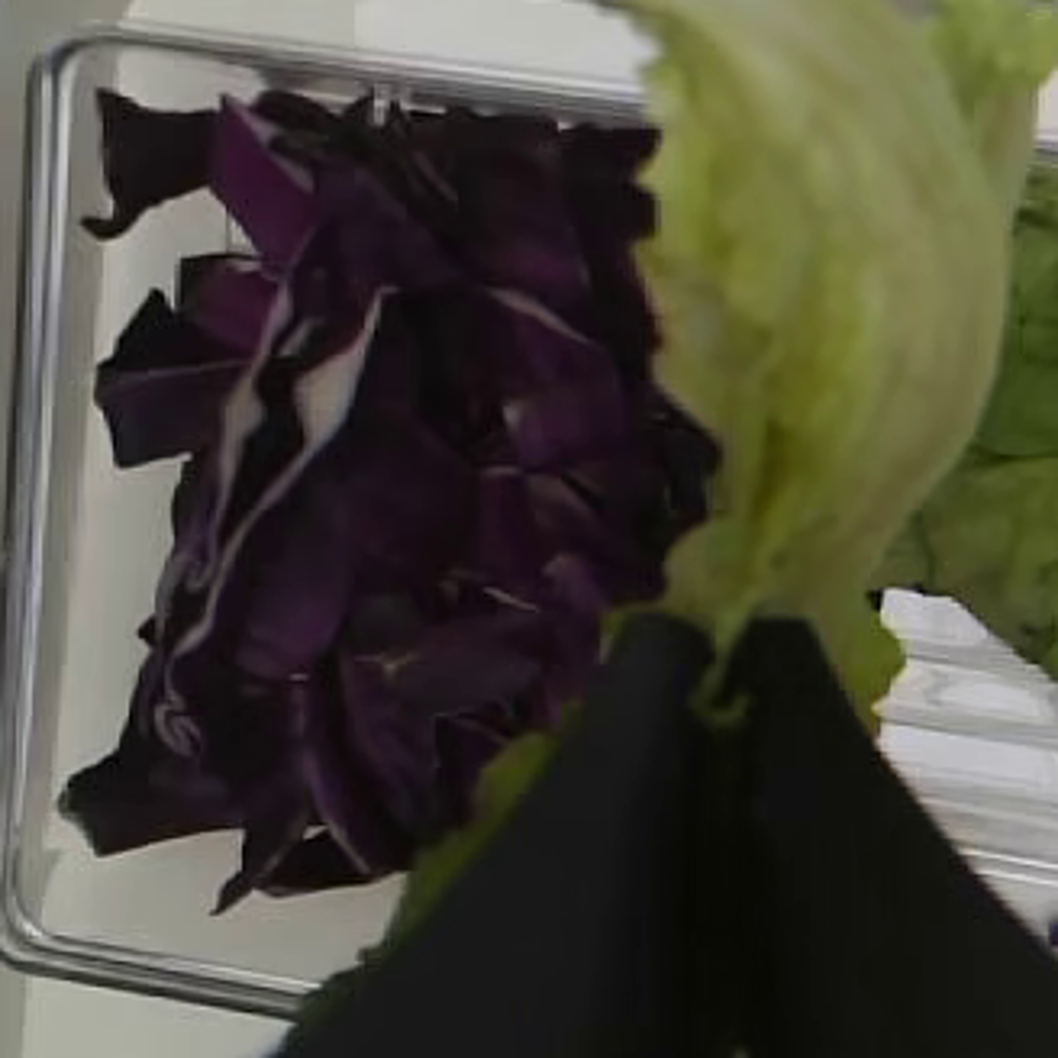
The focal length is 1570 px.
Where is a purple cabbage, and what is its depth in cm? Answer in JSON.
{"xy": [440, 466], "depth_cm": 23.4}
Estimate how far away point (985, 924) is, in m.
0.078
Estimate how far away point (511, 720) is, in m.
0.251
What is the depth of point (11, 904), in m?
0.262
